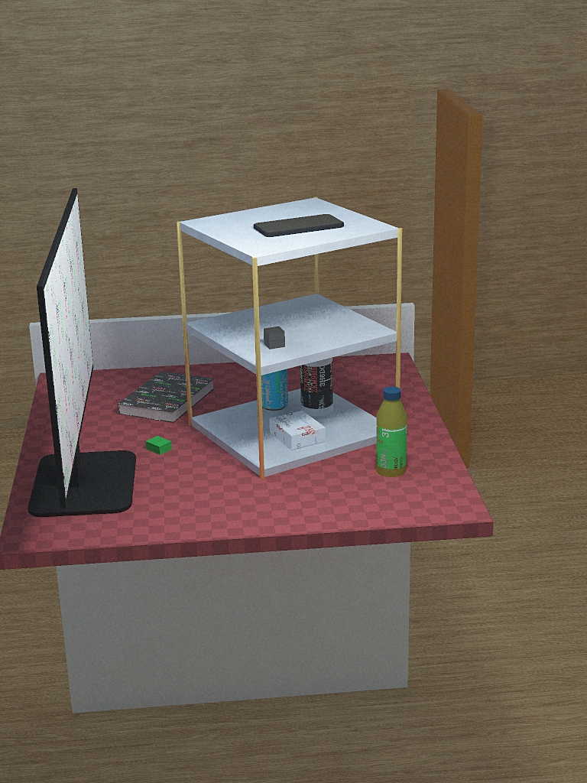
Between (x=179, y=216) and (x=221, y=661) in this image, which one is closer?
(x=221, y=661)

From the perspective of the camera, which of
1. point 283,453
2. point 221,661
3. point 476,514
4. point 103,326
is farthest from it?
point 221,661

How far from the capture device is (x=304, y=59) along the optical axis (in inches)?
163.44

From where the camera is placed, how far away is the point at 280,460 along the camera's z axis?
2.17 metres

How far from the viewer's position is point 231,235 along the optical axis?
82.88 inches

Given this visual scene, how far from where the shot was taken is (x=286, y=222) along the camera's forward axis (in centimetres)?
214.7

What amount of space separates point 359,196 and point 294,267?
33.9 centimetres

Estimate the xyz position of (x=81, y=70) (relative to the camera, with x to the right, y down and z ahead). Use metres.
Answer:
(-0.686, -1.037, 4.018)

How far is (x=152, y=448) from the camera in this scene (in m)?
2.24

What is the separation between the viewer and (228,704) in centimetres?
296.4

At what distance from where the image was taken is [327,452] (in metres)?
2.20

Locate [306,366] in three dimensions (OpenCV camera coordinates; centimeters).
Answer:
(2.3, -4.6, 230.5)

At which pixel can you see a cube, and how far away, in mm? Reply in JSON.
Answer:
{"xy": [274, 337], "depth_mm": 2132}

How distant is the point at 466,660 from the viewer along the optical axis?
3.11 m

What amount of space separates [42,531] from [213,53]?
8.172 ft

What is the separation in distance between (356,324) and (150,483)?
46.7 cm

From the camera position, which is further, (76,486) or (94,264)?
(94,264)

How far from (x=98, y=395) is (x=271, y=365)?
0.55 m
